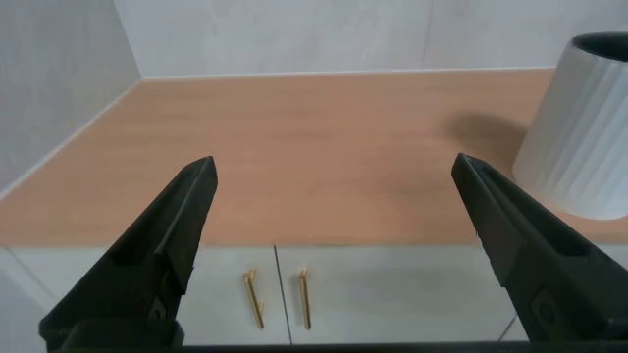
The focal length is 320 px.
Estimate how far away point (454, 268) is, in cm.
46.2
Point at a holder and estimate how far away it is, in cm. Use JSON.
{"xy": [579, 137], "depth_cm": 38.1}
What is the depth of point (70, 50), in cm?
65.0
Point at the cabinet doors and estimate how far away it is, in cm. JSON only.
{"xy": [253, 300], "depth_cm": 48.6}
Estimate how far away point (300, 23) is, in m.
0.810
